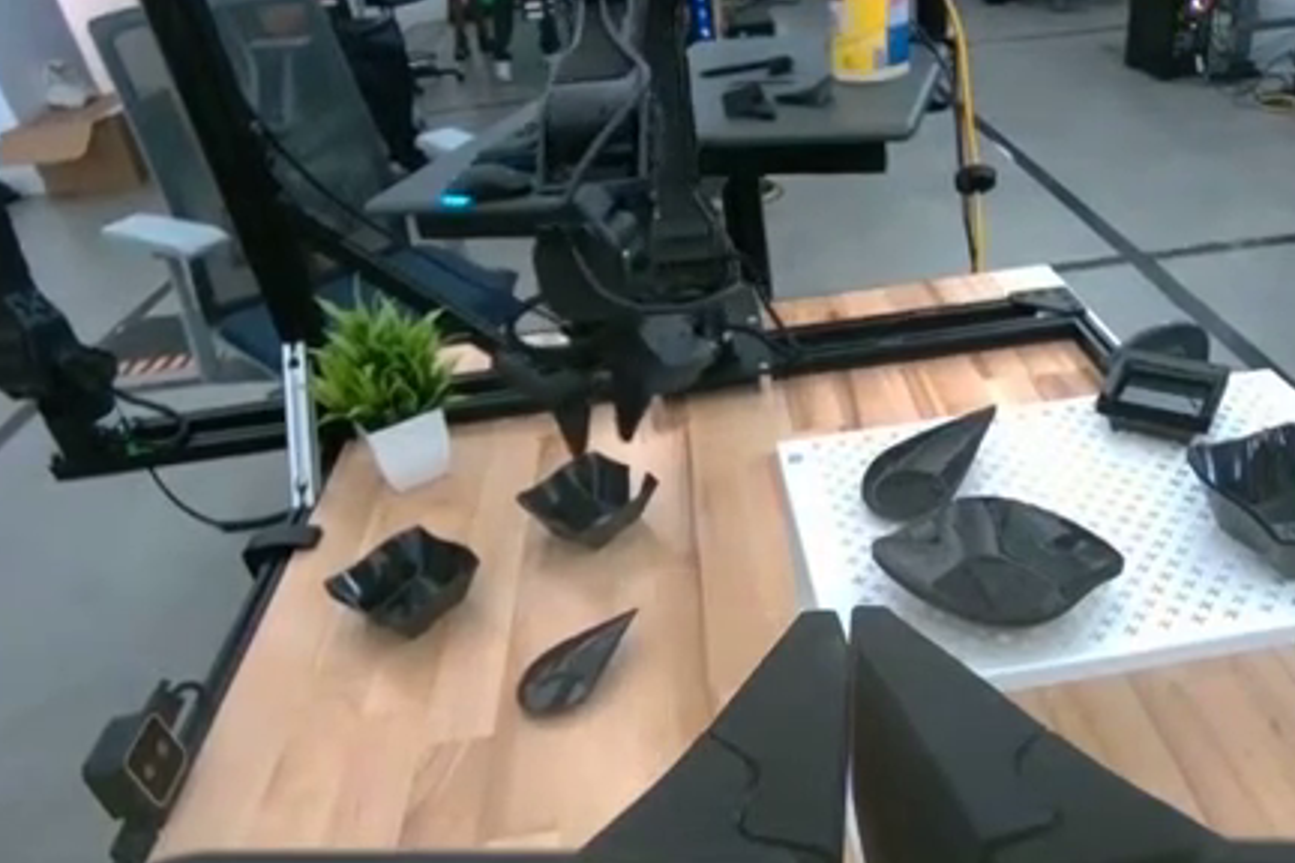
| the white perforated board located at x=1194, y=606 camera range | 44.6cm. |
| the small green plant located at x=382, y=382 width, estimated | 10.6cm. |
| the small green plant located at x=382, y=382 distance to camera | 78.7cm. |
